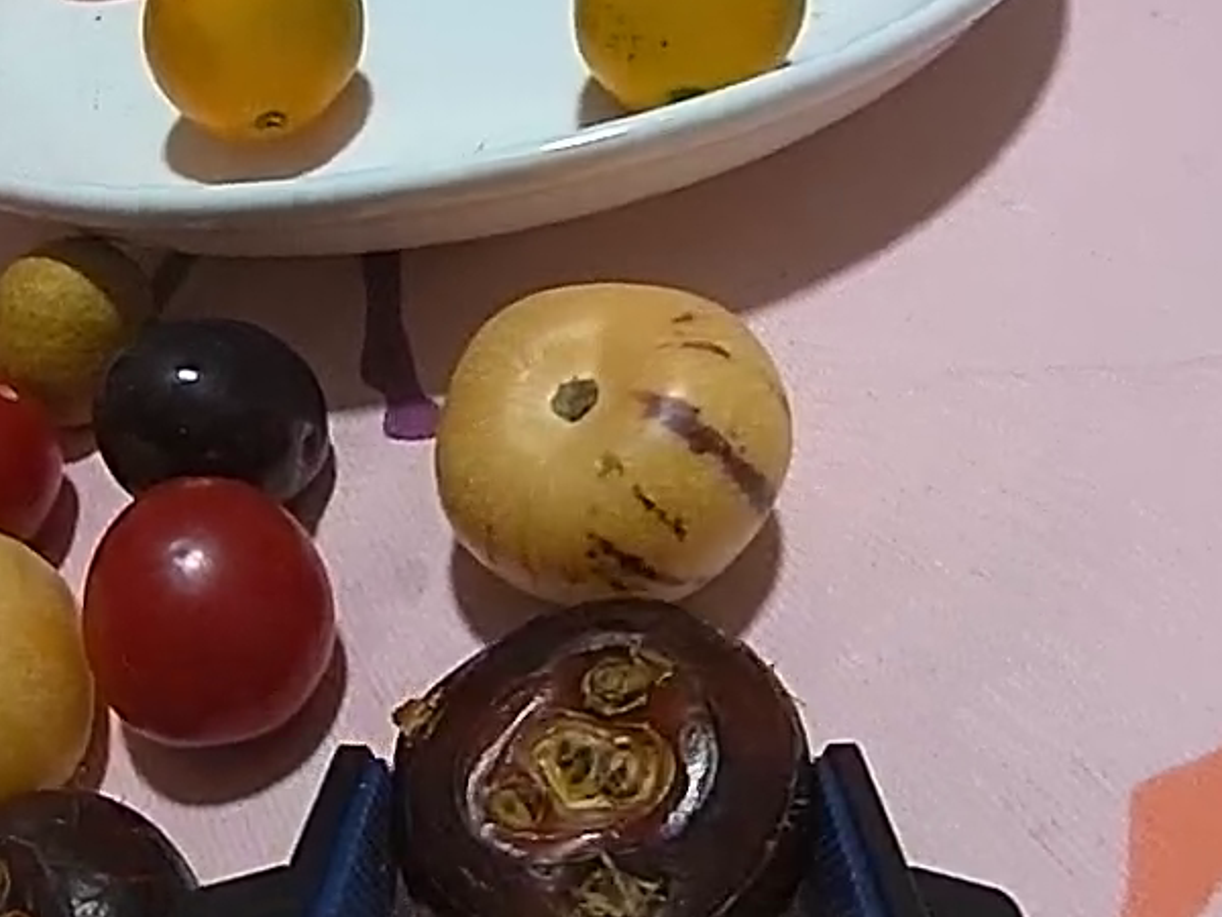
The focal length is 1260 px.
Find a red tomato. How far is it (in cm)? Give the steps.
Position in the image: (204, 579)
Edge pixels: (209, 477), (209, 744)
Size in the image = 744 − 477 = 267 px
Real size ≈ 3.1 cm
Depth = focal length × real size / size in the image = 1260 × 3.1 / 267 = 14.6 cm
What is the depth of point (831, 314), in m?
0.182
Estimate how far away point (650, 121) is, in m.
0.157
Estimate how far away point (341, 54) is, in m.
0.199
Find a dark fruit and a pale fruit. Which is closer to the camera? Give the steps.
Dark fruit: at (599, 781), depth ≈ 11.4 cm
Pale fruit: at (612, 430), depth ≈ 13.5 cm
Depths: 11.4 < 13.5
Answer: dark fruit
